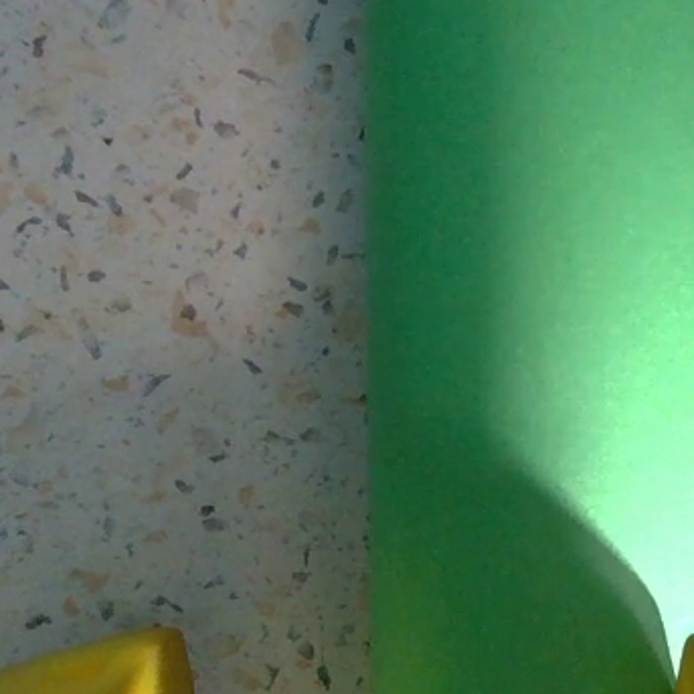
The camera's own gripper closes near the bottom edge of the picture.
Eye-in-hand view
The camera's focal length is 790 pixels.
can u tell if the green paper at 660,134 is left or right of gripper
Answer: Right.
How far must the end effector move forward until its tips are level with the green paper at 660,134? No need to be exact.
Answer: About 34 mm.
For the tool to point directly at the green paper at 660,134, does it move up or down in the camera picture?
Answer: Up.
